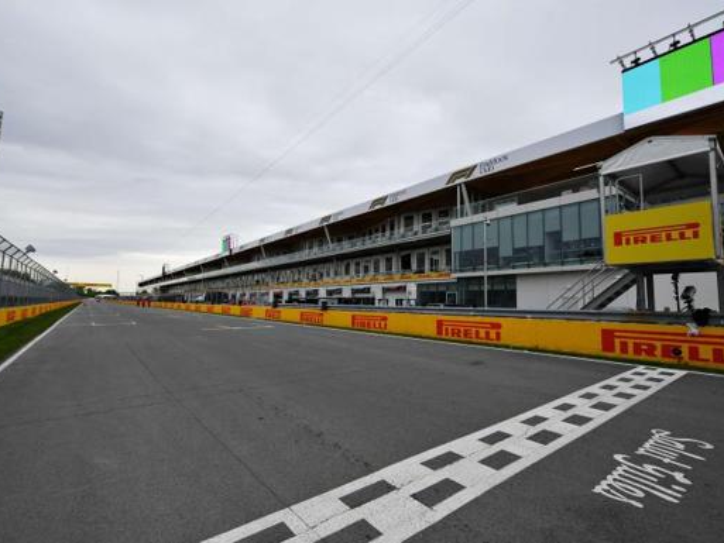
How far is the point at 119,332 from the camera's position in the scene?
16251 mm

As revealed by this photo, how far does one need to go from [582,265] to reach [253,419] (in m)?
21.7

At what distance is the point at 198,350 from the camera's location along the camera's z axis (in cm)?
1039

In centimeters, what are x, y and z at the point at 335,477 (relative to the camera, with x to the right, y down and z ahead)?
(-21, 165, 296)

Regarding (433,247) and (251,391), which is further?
(433,247)

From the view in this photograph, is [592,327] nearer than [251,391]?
No

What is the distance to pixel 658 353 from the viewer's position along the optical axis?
813 cm

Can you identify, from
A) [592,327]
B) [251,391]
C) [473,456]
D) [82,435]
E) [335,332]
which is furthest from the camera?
[335,332]

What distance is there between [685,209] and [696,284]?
12.9 m

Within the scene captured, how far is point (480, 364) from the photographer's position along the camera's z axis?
8113mm

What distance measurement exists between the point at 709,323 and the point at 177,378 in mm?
10848

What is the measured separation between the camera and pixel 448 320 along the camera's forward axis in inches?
536

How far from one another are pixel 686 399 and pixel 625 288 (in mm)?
7353

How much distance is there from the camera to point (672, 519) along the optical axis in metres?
2.33

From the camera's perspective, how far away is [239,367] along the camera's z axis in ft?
25.7

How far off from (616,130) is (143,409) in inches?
991

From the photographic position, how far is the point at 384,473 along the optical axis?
302 cm

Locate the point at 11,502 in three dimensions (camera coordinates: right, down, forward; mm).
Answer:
(-2421, 1606, 2664)

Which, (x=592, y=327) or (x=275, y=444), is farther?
(x=592, y=327)

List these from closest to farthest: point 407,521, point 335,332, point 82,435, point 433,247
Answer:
point 407,521
point 82,435
point 335,332
point 433,247

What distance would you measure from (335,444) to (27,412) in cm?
414

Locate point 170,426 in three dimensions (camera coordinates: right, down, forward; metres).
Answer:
(-2.15, 1.75, 4.24)

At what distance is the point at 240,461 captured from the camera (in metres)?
3.29
